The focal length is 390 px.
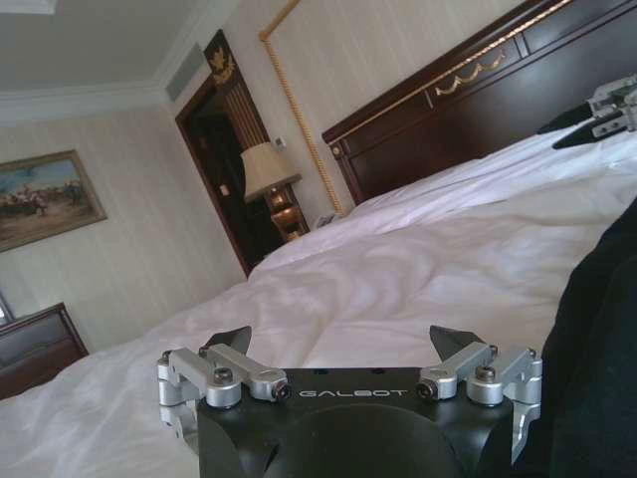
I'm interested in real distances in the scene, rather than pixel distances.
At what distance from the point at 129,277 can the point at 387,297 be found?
126.34 inches

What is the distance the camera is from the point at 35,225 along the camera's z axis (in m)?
2.919

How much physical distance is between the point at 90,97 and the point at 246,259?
1.967m

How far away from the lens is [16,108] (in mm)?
3001

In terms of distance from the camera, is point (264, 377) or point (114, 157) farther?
point (114, 157)

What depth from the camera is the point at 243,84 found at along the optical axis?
2.943m

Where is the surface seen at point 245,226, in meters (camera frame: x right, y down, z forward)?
(-0.746, -0.174, 3.890)

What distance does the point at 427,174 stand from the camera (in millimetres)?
2153

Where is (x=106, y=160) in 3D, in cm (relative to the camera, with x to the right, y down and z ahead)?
(-184.1, -71.5, 334.1)

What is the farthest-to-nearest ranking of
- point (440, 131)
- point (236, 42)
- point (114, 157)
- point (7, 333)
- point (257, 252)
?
point (257, 252)
point (114, 157)
point (236, 42)
point (7, 333)
point (440, 131)

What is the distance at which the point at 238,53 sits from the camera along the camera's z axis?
9.432 feet

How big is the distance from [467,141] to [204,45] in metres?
2.272

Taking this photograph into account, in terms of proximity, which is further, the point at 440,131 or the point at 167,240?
the point at 167,240

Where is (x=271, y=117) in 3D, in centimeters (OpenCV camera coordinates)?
(-36.4, -93.4, 288.0)

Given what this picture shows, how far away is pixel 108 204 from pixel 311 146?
72.62 inches

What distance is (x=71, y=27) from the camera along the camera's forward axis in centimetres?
258.8

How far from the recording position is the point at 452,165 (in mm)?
2041

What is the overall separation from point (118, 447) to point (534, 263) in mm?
514

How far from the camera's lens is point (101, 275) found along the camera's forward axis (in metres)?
3.142

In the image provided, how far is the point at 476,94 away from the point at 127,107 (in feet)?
10.080

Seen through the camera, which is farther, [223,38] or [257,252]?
[257,252]

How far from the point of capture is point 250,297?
3.460 feet

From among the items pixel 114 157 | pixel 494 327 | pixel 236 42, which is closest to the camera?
pixel 494 327
